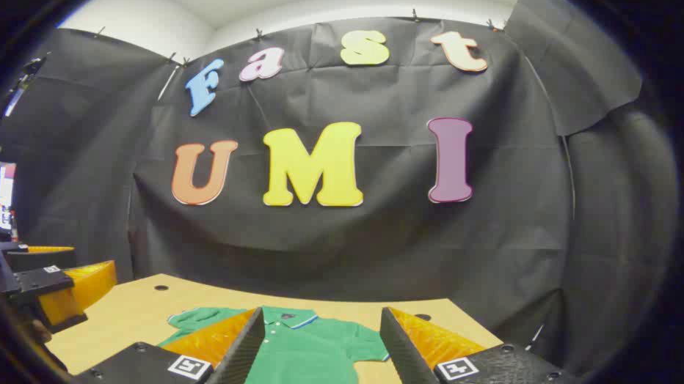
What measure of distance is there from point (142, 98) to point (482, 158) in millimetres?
1591

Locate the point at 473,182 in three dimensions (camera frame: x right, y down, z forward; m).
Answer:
(0.410, -0.042, 0.654)

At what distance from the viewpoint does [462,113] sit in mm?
686

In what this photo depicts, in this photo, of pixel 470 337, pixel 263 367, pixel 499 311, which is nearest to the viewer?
pixel 263 367

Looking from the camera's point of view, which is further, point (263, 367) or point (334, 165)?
point (334, 165)

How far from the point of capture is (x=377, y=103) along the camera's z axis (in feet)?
2.499

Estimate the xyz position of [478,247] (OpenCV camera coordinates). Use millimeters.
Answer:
(438, 188, 636)

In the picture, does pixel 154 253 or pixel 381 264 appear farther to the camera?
pixel 154 253

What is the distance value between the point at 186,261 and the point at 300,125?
2.519 ft

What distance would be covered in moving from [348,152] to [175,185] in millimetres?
721

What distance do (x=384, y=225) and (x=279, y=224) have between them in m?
0.341

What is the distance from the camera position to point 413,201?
692mm

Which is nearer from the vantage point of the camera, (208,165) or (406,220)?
(406,220)

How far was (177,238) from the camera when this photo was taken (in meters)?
0.782

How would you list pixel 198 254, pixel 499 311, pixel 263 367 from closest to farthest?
pixel 263 367, pixel 499 311, pixel 198 254

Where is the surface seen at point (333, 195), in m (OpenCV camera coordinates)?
(-0.026, 0.012, 0.736)

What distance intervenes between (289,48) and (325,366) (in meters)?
1.298

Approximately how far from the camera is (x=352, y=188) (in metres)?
0.727

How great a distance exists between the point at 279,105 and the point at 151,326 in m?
0.933

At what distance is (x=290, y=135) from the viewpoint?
798 mm

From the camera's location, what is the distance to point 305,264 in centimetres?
73.5

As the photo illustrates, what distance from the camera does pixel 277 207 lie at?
763mm

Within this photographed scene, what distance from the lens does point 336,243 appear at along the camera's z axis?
72.4 cm
